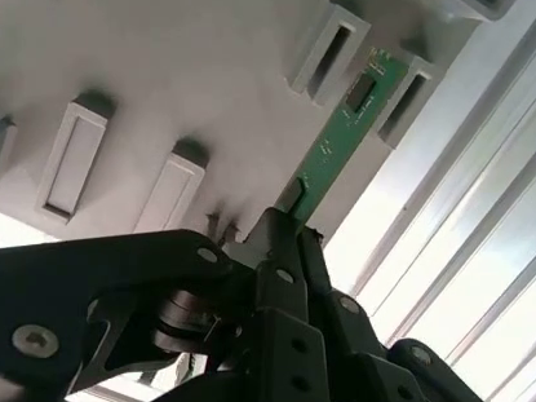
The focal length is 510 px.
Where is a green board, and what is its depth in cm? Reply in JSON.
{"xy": [372, 88], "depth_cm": 15.2}
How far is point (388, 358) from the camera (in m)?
0.123
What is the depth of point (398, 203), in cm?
25.8
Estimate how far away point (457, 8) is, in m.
0.186
